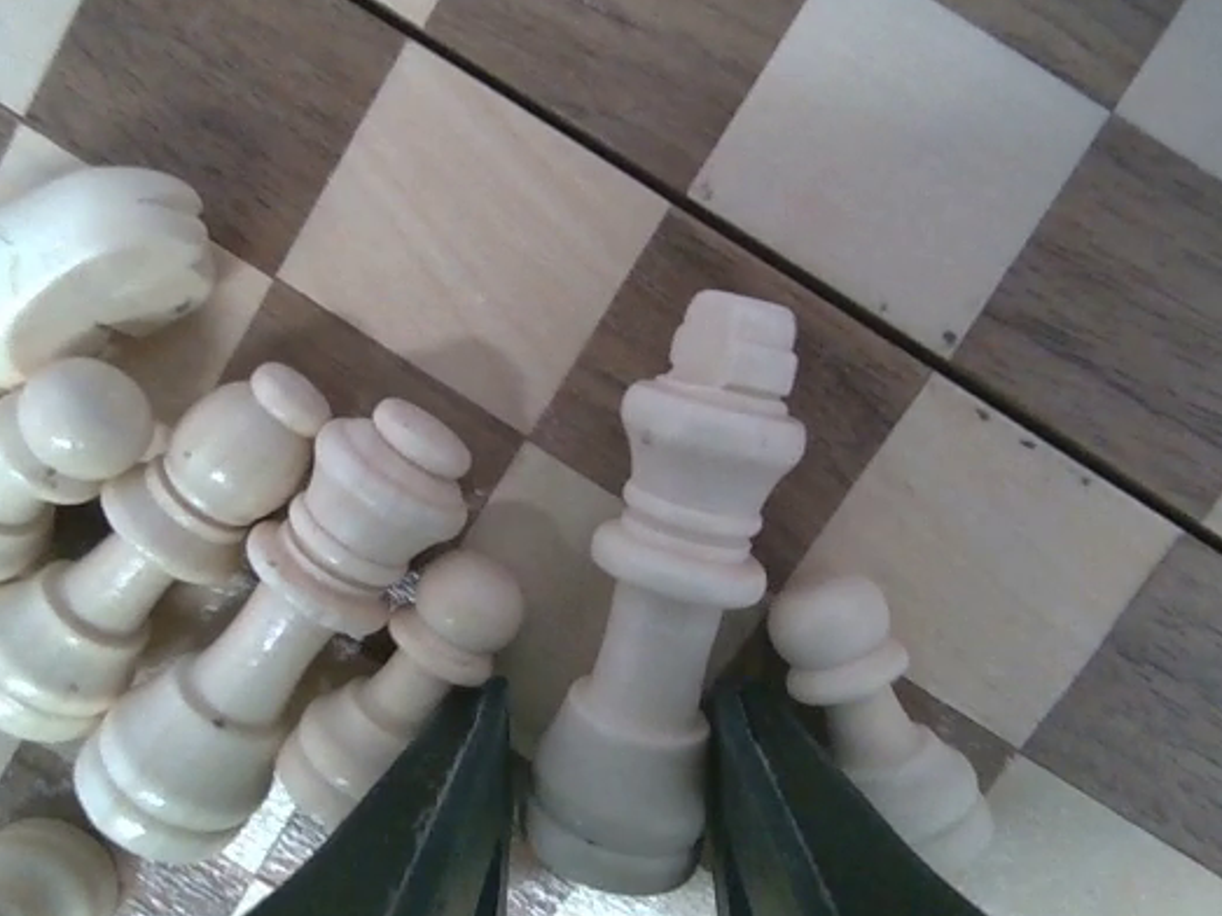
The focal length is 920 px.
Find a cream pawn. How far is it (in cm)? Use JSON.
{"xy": [351, 734], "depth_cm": 8.7}
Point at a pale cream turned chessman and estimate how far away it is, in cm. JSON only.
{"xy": [618, 774], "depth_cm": 8.4}
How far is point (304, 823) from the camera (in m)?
0.102
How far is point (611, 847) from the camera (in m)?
0.085
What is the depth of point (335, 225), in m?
0.092
